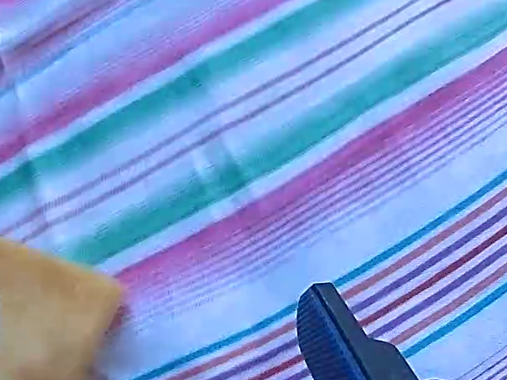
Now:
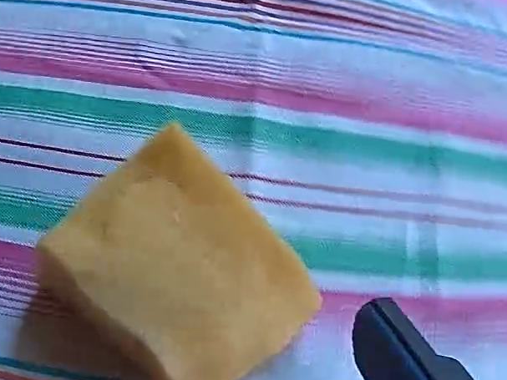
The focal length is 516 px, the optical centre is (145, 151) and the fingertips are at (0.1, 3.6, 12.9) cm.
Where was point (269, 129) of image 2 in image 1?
[45, 159]
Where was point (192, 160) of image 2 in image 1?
out of view
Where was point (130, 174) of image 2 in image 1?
out of view
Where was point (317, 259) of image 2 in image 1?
[120, 241]
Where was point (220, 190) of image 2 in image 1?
out of view
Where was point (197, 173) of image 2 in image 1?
out of view
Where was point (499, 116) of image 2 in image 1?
out of view
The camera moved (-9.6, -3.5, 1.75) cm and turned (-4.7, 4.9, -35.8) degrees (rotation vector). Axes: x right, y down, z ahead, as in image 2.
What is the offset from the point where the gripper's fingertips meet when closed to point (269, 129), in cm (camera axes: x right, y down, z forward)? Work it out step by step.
Same point in image 1: (45, 159)
Lens distortion: small
With the camera's turn undone = (45, 159) rotated by (4.7, -4.9, 35.8) degrees = (28, 44)
Parallax in x = 28 − 269 = -241 px
Pixels from centre = 28 − 145 = -117 px
Depth = (focal length × move right − pixels from centre × move ahead) ÷ parallax = (516 × (-9.6) − (-117) × 1.75) ÷ (-241) = (-4953.6 − (-204.75)) ÷ (-241) = -4748.85 ÷ (-241) = 19.7 cm
Right of the camera = (x − centre x) × depth ÷ focal length = (269 − 145) × 19.7 ÷ 516 = 4.7 cm
Down from the camera = (y − centre y) × depth ÷ focal length = (129 − 151) × 19.7 ÷ 516 = -0.8 cm
From the fingertips = (right, down, depth) − fingertips = (4.7, -0.8, 19.7) − (0.1, 3.6, 12.9) = (4.6, -4.4, 6.8) cm
Would closing now pinch that exact spot? no
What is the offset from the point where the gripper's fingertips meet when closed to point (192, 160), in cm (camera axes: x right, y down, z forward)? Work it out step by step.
Same point in image 1: out of view, so can't triangulate
Estimated depth ≈ 15.0 cm
Right of the camera = (x − centre x) × depth ÷ focal length = (192 − 145) × 15.0 ÷ 516 = 1.4 cm
Down from the camera = (y − centre y) × depth ÷ focal length = (160 − 151) × 15.0 ÷ 516 = 0.3 cm
From the fingertips = (right, down, depth) − fingertips = (1.4, 0.3, 15.0) − (0.1, 3.6, 12.9) = (1.3, -3.3, 2.1) cm
Would closing now pinch that exact spot? no
